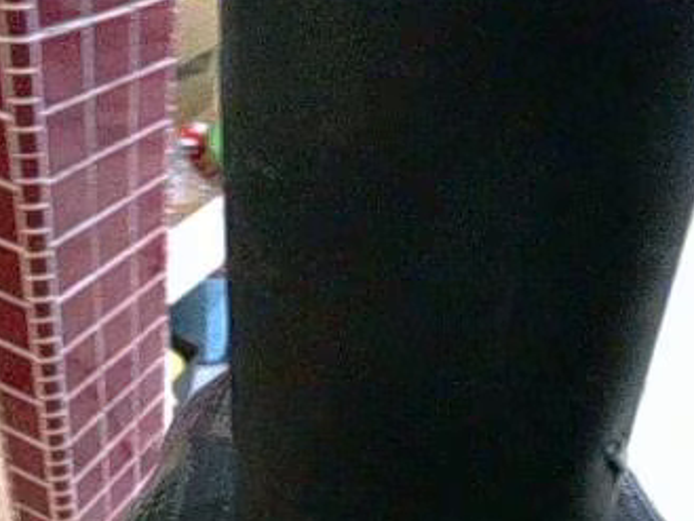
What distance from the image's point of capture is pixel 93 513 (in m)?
0.79

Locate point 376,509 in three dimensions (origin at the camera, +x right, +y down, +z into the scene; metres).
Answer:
(0.002, 0.016, 0.053)

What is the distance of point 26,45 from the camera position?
1.719ft

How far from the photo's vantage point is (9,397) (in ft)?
2.28

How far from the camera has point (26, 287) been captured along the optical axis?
61.4 cm

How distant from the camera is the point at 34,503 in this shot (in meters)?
0.75

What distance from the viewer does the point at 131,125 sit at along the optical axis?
648 millimetres

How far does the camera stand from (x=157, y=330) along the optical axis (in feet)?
2.60

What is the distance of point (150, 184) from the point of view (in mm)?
699

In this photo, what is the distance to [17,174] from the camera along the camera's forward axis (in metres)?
0.56
